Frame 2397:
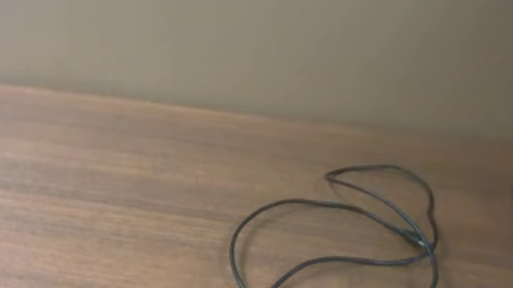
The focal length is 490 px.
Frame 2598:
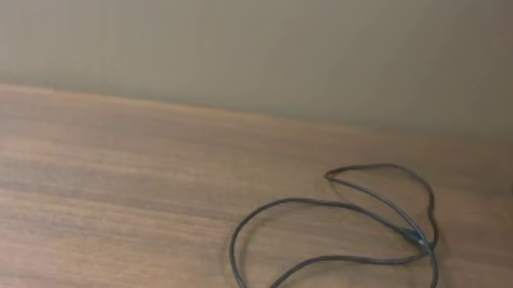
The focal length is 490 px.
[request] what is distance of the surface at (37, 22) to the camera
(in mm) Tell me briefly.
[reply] Maybe 608 millimetres.
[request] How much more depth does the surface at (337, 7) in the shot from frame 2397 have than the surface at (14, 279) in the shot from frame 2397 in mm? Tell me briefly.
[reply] 239 millimetres more distance.
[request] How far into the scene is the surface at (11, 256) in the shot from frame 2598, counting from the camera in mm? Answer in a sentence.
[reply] The camera is 357 millimetres from the surface at (11, 256) in the shot from frame 2598.
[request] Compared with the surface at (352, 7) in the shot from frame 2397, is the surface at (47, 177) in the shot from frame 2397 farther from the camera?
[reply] no
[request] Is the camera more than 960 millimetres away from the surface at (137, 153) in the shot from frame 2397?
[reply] no
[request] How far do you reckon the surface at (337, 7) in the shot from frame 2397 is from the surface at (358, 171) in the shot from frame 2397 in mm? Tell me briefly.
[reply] Just about 198 millimetres.
